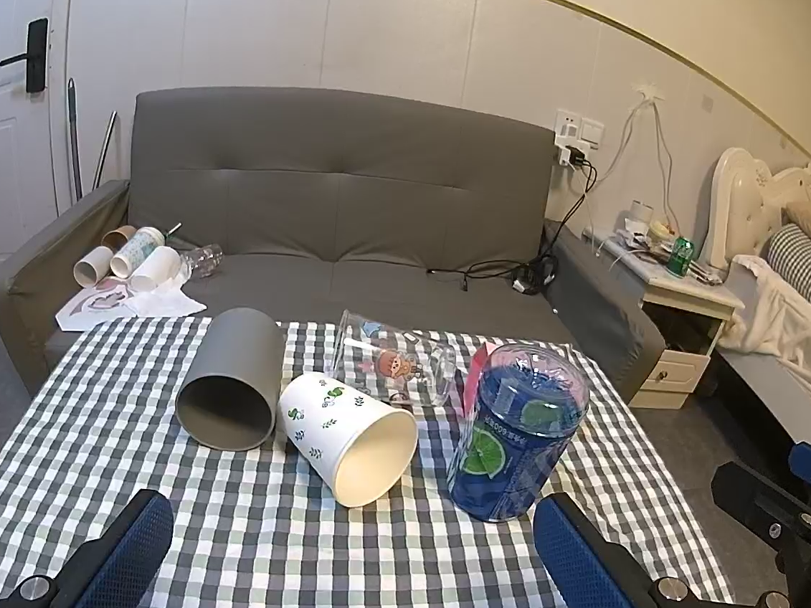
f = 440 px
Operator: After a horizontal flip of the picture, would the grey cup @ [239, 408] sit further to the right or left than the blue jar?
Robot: right
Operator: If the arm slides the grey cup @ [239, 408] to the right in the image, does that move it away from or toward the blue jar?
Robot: toward
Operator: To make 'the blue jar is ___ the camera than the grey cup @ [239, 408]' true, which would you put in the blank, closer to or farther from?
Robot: closer to
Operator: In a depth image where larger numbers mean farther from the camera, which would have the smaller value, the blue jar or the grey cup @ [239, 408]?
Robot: the blue jar
